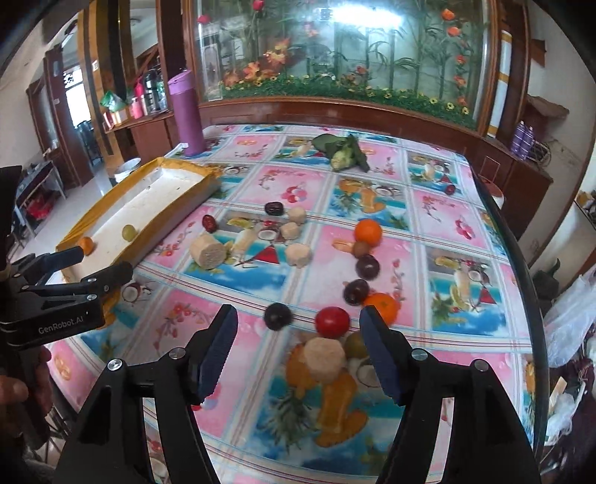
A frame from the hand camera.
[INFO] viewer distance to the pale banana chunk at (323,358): 159 mm
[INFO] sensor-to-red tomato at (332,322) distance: 187 mm
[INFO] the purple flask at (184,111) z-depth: 423 mm
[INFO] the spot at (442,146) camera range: 1016 mm
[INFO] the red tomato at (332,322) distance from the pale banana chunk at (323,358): 36 mm
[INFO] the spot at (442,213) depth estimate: 329 mm
